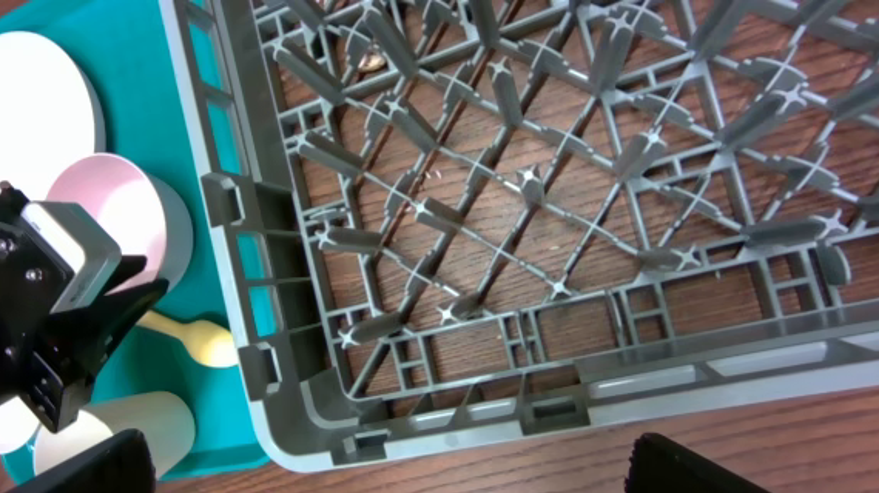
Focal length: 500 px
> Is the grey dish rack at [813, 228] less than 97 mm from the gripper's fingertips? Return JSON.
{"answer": false}
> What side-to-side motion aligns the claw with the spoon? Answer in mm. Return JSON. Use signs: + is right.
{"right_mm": -141}
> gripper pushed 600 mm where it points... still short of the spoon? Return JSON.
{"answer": false}
